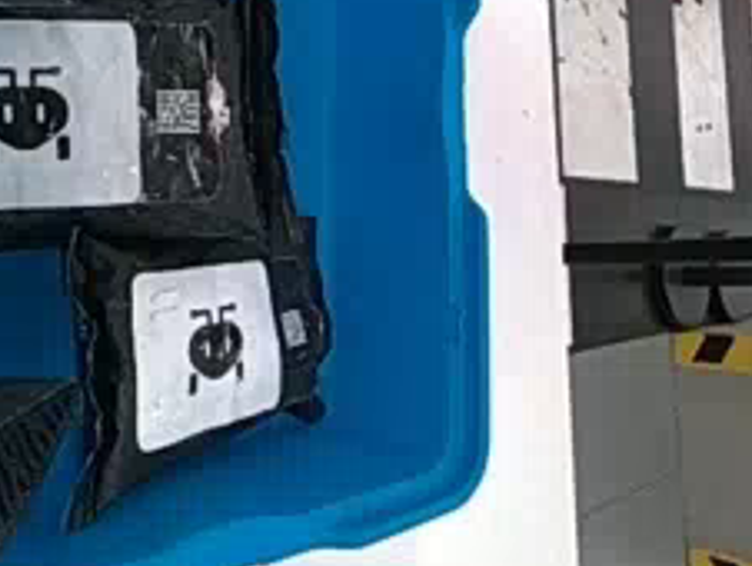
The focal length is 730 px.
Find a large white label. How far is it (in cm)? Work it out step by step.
Position in the image: (21, 128)
Opposite edges: (21, 21), (21, 208)
Apparent span = 208 − 21 = 187 px
Actual span ≈ 5.1 cm
Distance from the camera = focal length × actual span ÷ apparent span = 730 × 5.1 ÷ 187 = 19.9 cm
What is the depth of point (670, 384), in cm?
217.6
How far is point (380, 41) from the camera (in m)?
0.329
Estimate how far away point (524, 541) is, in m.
0.428
